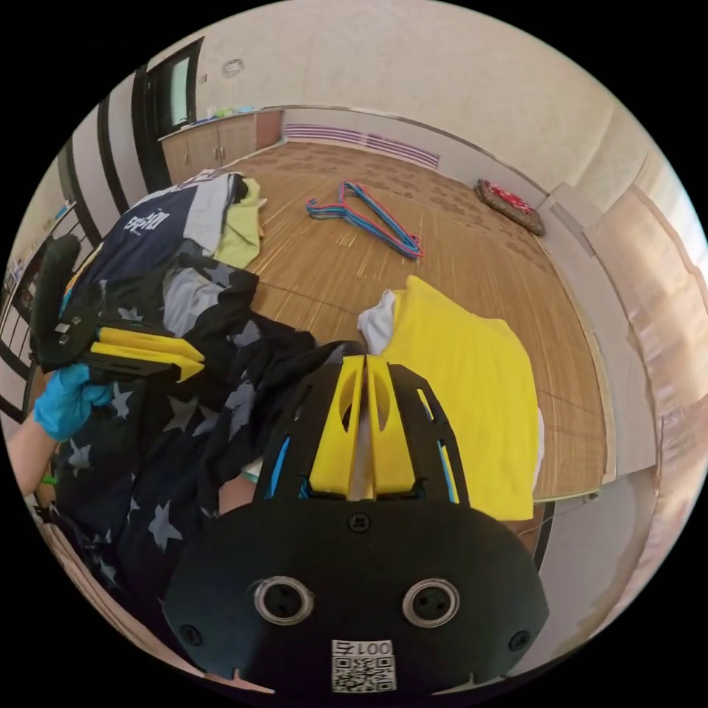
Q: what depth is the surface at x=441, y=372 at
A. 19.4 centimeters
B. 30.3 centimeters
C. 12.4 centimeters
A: A. 19.4 centimeters
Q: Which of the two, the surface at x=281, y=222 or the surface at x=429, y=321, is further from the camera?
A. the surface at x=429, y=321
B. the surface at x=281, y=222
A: B. the surface at x=281, y=222
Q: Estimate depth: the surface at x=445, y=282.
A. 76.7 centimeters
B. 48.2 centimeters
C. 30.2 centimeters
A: B. 48.2 centimeters
